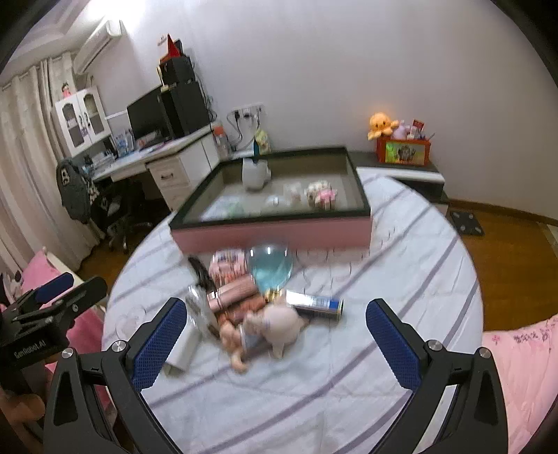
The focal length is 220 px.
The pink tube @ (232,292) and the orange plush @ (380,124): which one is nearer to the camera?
pink tube
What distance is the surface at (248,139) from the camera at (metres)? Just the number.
1.435
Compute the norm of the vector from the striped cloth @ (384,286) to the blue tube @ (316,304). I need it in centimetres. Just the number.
8.1
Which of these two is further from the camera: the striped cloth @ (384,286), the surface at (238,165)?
surface at (238,165)
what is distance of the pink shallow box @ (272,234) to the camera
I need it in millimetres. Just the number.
267
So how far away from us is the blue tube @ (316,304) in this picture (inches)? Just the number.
7.7
